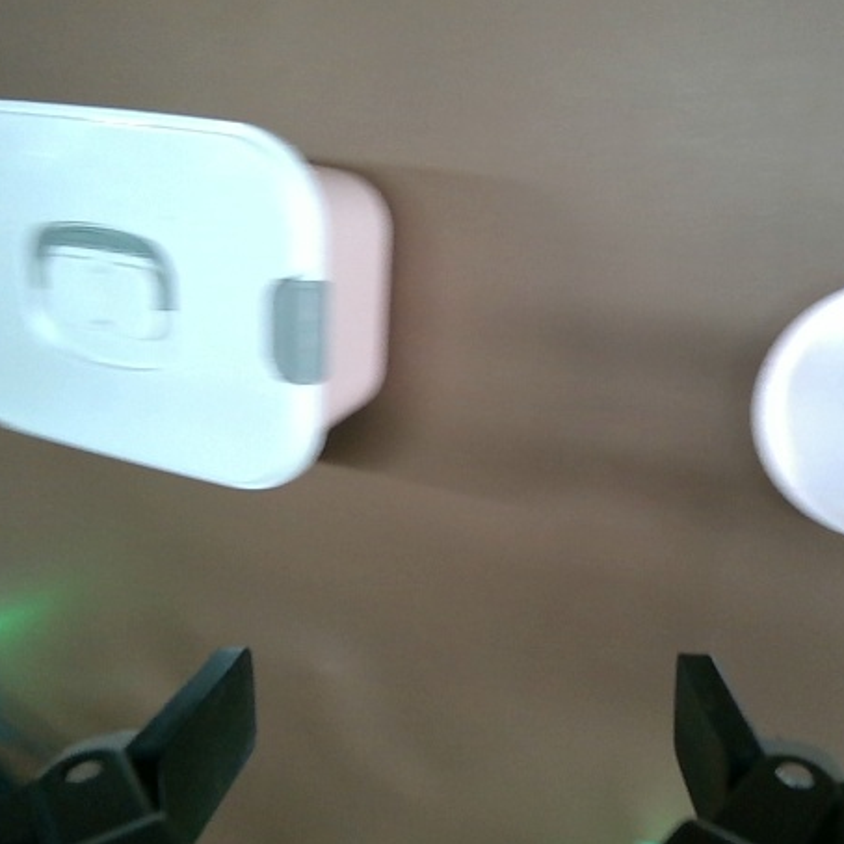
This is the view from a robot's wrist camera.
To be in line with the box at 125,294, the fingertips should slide twenty-five centimetres left.
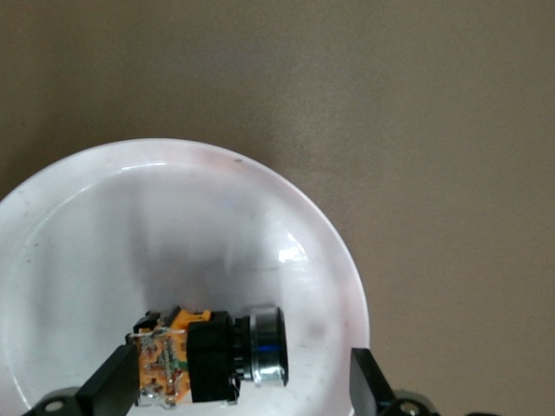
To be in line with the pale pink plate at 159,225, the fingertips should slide four centimetres left.
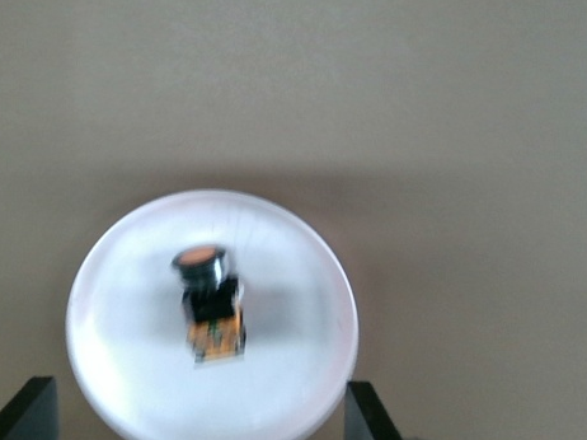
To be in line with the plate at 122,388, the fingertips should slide seven centimetres left.
